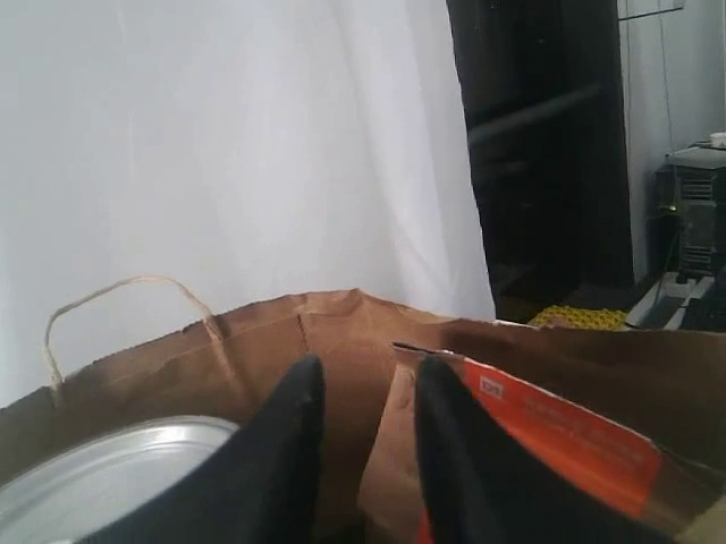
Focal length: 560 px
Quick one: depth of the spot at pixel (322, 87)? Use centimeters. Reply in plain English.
About 64.2 cm from the camera.
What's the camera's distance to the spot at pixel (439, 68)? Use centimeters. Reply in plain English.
About 73.3 cm.
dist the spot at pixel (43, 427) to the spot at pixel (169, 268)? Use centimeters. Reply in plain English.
31.2 cm or so.
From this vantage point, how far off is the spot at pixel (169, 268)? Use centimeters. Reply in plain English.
52.2 cm or so.
